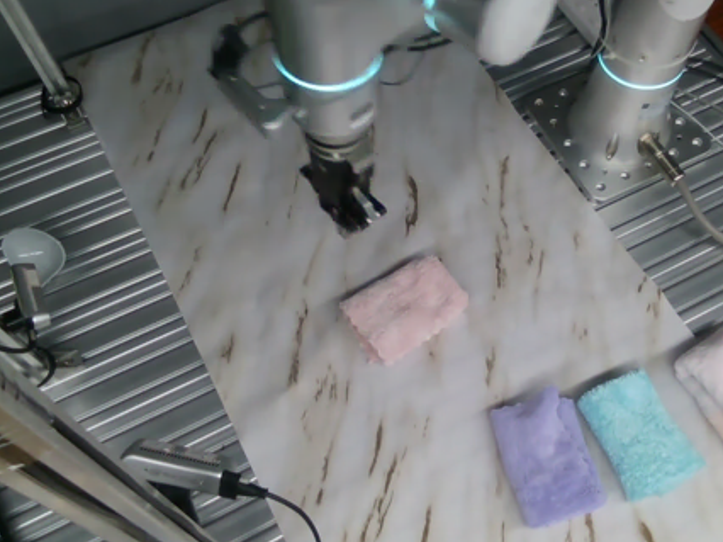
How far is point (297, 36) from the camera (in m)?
0.672
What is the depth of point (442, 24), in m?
0.714
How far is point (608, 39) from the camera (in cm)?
106.4
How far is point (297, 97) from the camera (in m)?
0.748
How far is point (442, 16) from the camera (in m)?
0.704
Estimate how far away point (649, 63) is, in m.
1.041
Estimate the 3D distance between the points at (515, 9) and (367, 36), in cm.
13.1
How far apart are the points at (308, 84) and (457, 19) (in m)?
0.149
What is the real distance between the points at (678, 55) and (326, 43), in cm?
55.4
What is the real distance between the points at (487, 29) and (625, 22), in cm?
40.1
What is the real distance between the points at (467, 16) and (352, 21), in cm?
10.2
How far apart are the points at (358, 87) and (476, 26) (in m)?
0.129
